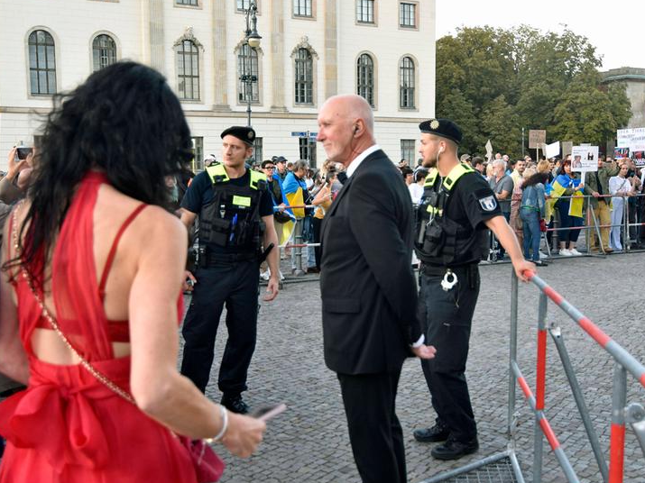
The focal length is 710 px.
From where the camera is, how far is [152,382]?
1670mm

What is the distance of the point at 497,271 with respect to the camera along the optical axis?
13.3 m

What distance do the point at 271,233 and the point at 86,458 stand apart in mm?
3977

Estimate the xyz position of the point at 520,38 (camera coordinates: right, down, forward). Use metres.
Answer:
(16.85, -17.27, 60.50)

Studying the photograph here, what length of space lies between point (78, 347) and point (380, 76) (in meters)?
50.1

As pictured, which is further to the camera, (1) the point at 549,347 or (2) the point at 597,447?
(1) the point at 549,347

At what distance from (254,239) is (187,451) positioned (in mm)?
3521

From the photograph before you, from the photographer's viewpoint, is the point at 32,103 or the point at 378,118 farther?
the point at 378,118

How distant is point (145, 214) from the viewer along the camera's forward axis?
1.74 m

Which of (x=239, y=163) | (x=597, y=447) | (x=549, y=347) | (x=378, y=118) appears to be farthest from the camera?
(x=378, y=118)

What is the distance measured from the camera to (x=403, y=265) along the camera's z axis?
3094 millimetres

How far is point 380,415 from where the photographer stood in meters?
3.20

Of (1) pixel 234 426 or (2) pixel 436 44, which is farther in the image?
(2) pixel 436 44

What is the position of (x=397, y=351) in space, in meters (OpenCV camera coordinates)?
(0.34, 0.50, 3.18)

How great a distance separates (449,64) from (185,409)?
58.8 m

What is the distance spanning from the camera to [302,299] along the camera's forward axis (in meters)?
10.6

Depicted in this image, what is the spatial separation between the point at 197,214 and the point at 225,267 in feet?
1.69

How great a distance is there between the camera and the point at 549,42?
57298 mm

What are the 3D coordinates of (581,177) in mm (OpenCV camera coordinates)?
(5946, -1481, 16331)

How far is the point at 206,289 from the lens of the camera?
17.5ft

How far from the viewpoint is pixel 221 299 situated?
17.5 ft

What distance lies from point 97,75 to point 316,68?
47.0m

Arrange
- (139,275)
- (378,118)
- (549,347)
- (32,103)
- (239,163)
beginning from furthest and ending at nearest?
(378,118) → (32,103) → (239,163) → (549,347) → (139,275)
